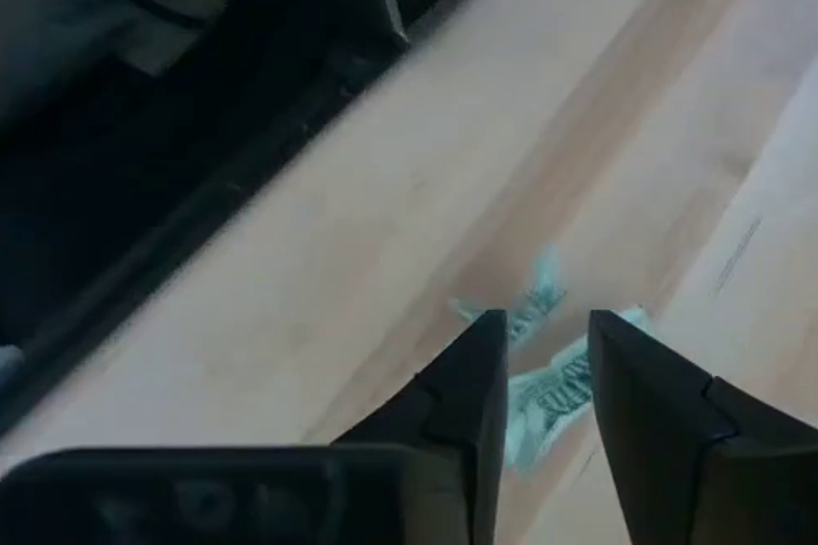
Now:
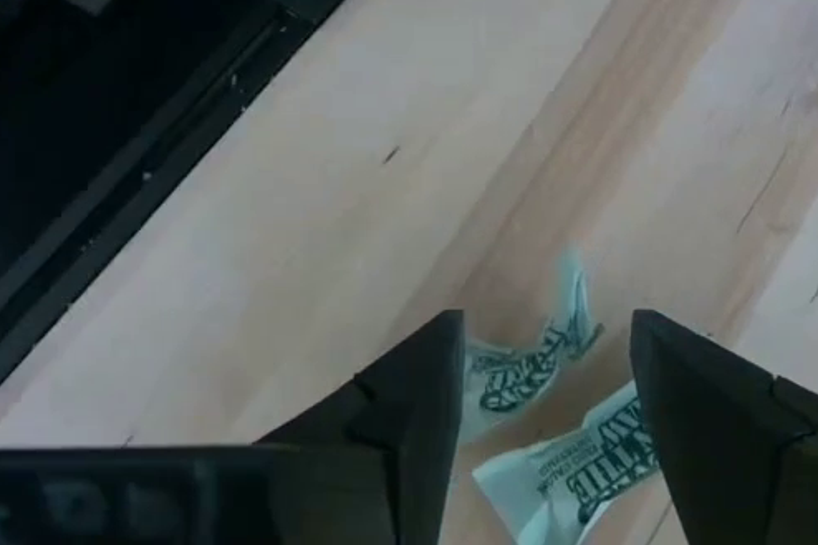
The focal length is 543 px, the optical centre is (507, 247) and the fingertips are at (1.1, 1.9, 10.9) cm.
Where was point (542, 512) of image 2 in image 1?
[520, 424]
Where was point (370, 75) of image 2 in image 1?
[401, 129]
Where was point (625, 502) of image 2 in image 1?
[578, 422]
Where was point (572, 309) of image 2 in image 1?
[546, 285]
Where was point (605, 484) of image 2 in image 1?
[565, 402]
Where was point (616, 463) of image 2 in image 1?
[574, 388]
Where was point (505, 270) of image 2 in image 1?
[500, 260]
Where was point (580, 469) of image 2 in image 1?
[547, 392]
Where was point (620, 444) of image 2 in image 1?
[576, 378]
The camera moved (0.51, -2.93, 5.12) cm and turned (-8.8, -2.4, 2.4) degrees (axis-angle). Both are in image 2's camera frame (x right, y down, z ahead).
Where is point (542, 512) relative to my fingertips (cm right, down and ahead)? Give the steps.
In image 1: (520, 424)
Lens distortion: small
With the camera's turn undone = (520, 424) rotated by (8.8, 2.4, -2.4) degrees = (547, 335)
Disparity in y = 335 − 512 = -177 px
Pixels from centre = 335 − 247 = 88 px
Depth = (focal length × move down − pixels from centre × move ahead) ÷ disparity = (543 × (-2.93) − 88 × 5.12) ÷ (-177) = (-1590.99 − 450.56) ÷ (-177) = -2041.55 ÷ (-177) = 11.5 cm
Right of the camera = (x − centre x) × depth ÷ focal length = (542 − 507) × 11.5 ÷ 543 = 0.7 cm
Down from the camera = (y − centre y) × depth ÷ focal length = (512 − 247) × 11.5 ÷ 543 = 5.6 cm
From the fingertips = (right, down, depth) − fingertips = (0.7, 5.6, 11.5) − (1.1, 1.9, 10.9) = (-0.4, 3.7, 0.6) cm
Between the fingers? no
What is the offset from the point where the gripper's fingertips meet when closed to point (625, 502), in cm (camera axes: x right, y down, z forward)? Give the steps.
In image 1: (578, 422)
Lens distortion: small
With the camera's turn undone = (578, 422) rotated by (8.8, 2.4, -2.4) degrees = (604, 331)
Disparity in y = 331 − 502 = -171 px
Pixels from centre = 331 − 247 = 84 px
Depth = (focal length × move down − pixels from centre × move ahead) ÷ disparity = (543 × (-2.93) − 84 × 5.12) ÷ (-171) = (-1590.99 − 430.08) ÷ (-171) = -2021.07 ÷ (-171) = 11.8 cm
Right of the camera = (x − centre x) × depth ÷ focal length = (625 − 507) × 11.8 ÷ 543 = 2.6 cm
Down from the camera = (y − centre y) × depth ÷ focal length = (502 − 247) × 11.8 ÷ 543 = 5.5 cm
From the fingertips = (right, down, depth) − fingertips = (2.6, 5.5, 11.8) − (1.1, 1.9, 10.9) = (1.5, 3.6, 0.9) cm
Between the fingers? no
